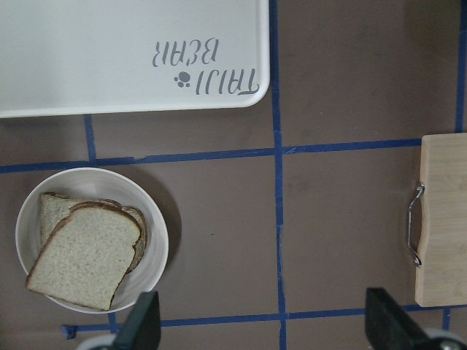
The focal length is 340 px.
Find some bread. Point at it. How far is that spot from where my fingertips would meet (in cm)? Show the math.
Where the fingertips would meet: at (259, 297), depth ≈ 16.0 cm
Bread: at (83, 262), depth ≈ 42.4 cm
Forward = object depth − fingertip depth = 42.4 − 16.0 = 26.4 cm
Right of the fingertips ≈ -20.1 cm
Down from the fingertips ≈ 5.1 cm
Distance = √(forward² + right² + down²) = √(26.4² + (-20.1)² + 5.1²) = 33.6 cm
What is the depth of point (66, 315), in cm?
48.9
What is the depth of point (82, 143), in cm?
44.6
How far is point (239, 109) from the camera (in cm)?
43.8
